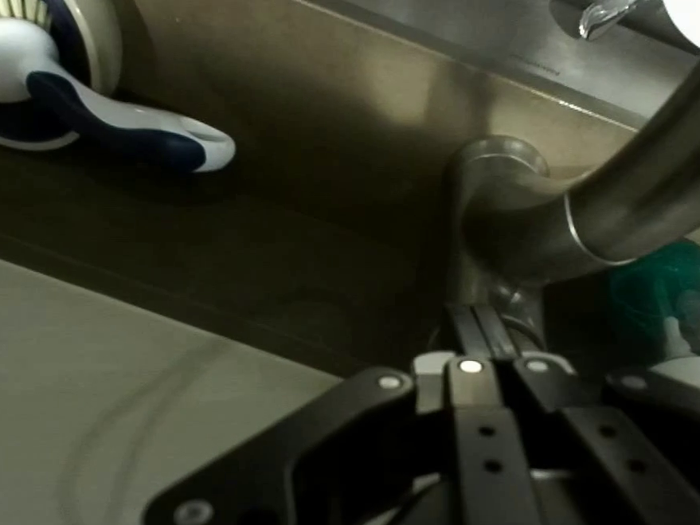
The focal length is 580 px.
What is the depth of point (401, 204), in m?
0.376
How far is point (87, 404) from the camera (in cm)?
29.4
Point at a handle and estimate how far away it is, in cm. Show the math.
Pixel: (158, 136)
Edge pixels: (112, 148), (131, 103)
Apparent size = sqrt((131 - 112)^2 + (148 - 103)^2) = 49 px
True size: about 2.7 cm
Depth = focal length * true size / apparent size = 580 * 2.7 / 49 = 32.0 cm
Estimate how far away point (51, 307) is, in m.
0.319
